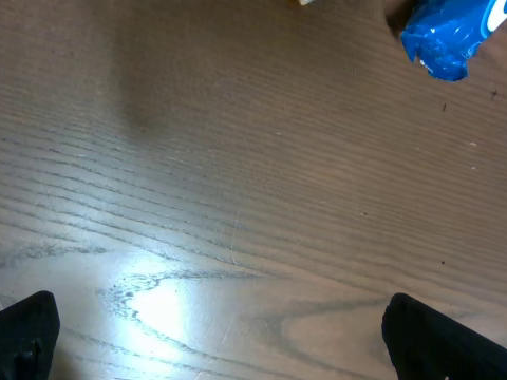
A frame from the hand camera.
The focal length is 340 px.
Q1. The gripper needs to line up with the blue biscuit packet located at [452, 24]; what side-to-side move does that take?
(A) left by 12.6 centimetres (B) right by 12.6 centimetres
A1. B

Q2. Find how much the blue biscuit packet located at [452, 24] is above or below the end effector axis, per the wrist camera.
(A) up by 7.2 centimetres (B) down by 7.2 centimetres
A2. A

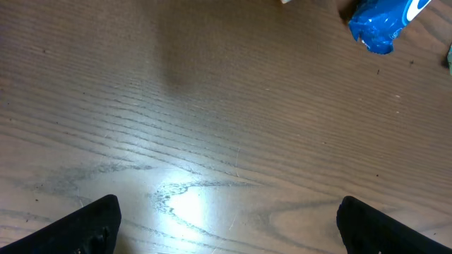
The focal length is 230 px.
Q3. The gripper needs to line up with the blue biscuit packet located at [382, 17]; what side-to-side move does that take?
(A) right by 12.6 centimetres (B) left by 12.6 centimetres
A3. A

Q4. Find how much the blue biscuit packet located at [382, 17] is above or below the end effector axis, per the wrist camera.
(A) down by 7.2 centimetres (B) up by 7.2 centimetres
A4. B

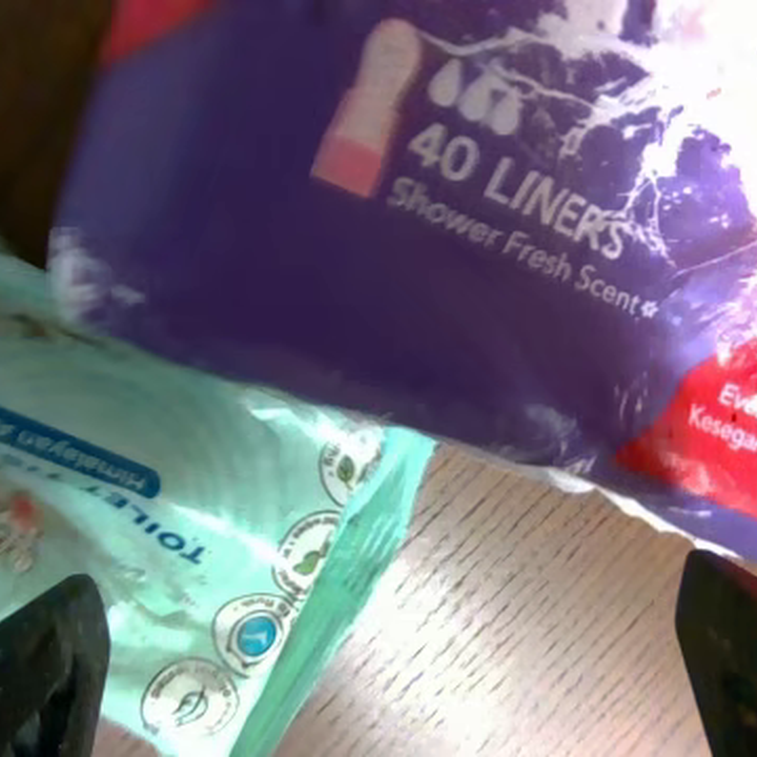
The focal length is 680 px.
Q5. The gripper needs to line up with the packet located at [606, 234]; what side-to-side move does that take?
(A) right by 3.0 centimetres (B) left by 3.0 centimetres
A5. A

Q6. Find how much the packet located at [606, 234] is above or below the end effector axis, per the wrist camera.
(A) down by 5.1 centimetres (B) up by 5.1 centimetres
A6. B

